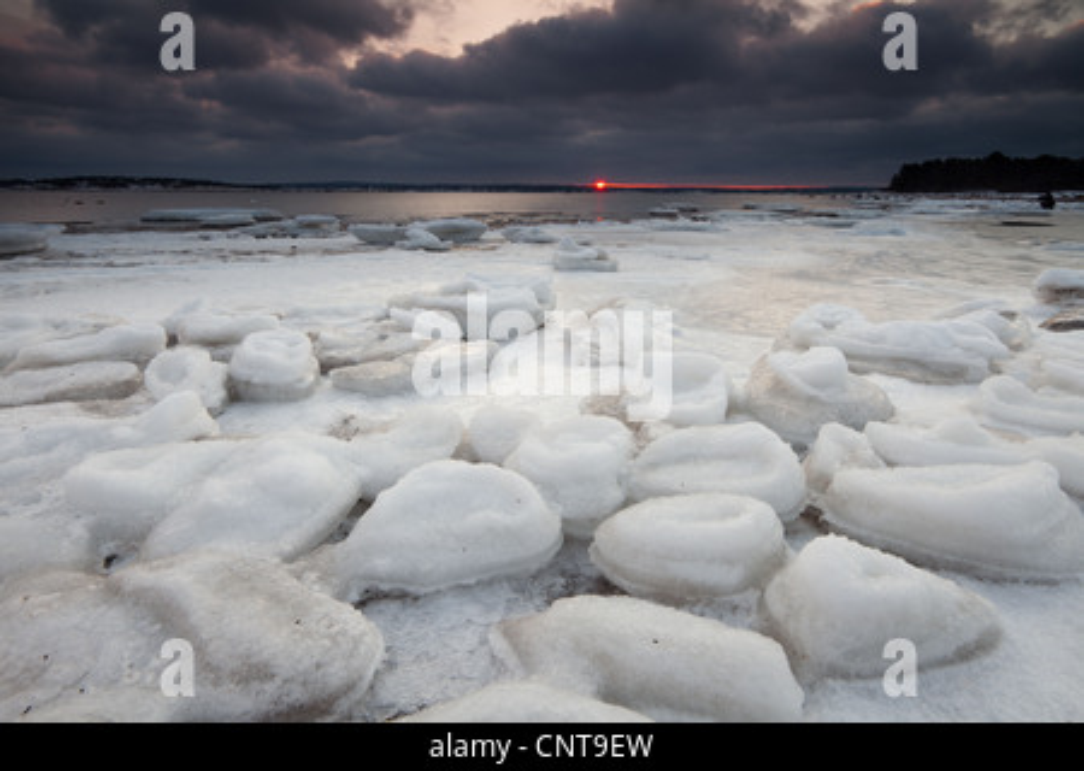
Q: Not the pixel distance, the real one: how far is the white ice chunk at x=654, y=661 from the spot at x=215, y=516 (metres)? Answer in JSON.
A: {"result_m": 1.16}
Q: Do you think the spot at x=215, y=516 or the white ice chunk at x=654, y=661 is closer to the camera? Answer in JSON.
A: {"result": "white ice chunk at x=654, y=661"}
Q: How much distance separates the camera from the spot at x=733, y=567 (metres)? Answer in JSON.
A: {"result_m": 1.74}
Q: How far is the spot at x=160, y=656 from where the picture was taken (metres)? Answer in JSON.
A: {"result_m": 1.48}
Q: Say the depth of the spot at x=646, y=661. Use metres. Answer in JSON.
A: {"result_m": 1.43}
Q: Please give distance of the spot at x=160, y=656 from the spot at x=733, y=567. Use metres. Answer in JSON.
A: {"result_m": 1.23}
